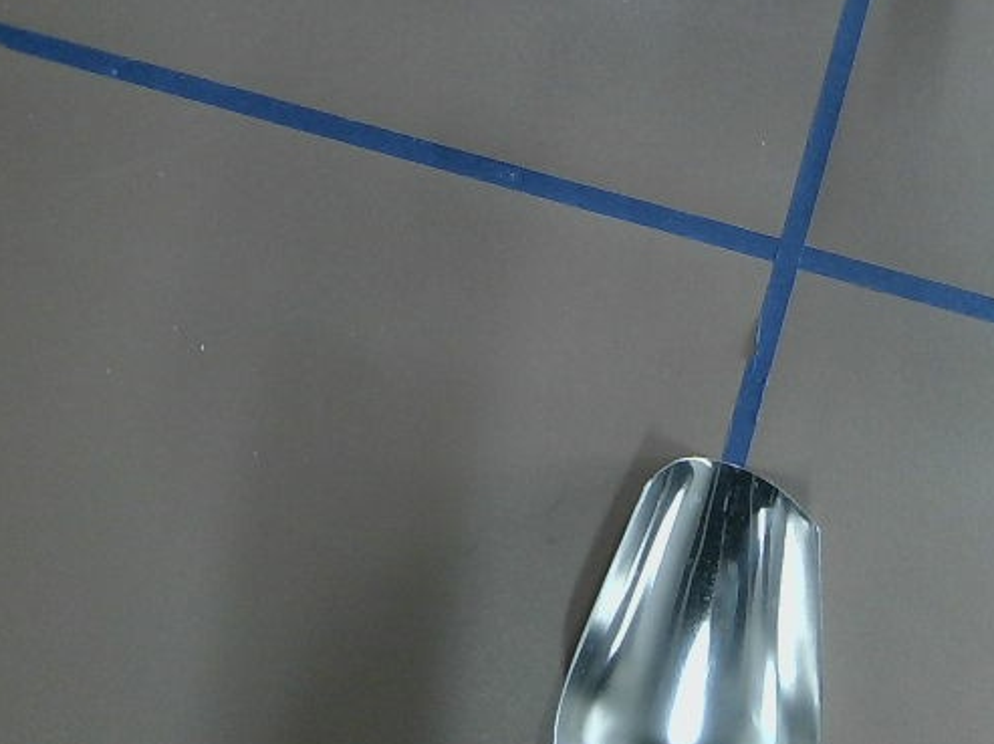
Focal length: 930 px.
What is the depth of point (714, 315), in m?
0.383
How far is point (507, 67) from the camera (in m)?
0.387
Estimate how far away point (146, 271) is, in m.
0.380
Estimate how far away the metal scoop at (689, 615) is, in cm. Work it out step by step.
Physical span ≈ 8.9 cm
Edges: (591, 615), (819, 615)
Span in the image = 819 − 591 = 228 px
Distance from the camera = focal length × physical span / span in the image = 930 × 8.9 / 228 = 36.3 cm
